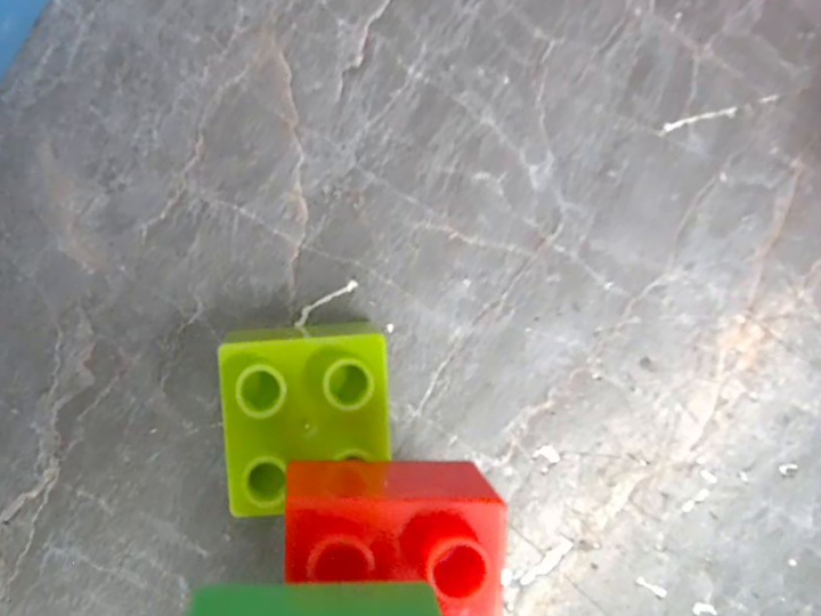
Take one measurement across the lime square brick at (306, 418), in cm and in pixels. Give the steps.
Real size: about 3.0 cm
Opposite edges: (225, 425), (387, 413)
Size in the image = sqrt((387 - 225)^2 + (425 - 413)^2) = 162 px
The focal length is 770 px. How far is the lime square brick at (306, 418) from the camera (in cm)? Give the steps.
Distance = focal length * real size / size in the image = 770 * 3.0 / 162 = 14.3 cm
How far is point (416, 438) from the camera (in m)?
0.17
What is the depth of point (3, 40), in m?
0.14
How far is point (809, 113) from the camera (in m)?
0.16
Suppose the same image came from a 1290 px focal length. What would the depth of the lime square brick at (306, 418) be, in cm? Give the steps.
Distance = focal length * real size / size in the image = 1290 * 3.0 / 162 = 23.9 cm
